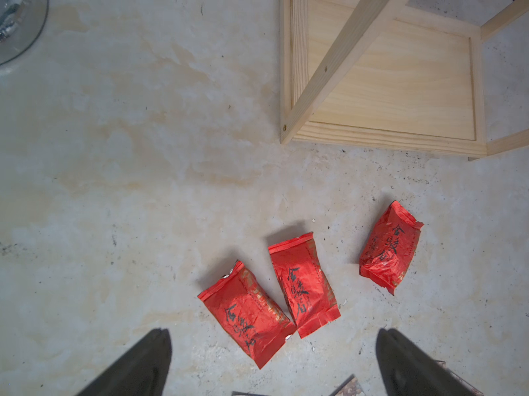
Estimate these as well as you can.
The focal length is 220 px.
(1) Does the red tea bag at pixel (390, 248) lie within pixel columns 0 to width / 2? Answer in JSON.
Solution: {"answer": "no"}
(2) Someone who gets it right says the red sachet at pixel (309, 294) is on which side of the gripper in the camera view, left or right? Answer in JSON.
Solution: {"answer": "right"}
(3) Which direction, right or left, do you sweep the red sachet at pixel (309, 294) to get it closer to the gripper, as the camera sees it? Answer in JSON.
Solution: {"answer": "left"}
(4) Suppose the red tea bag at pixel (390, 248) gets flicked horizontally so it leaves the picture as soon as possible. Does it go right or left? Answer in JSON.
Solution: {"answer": "right"}
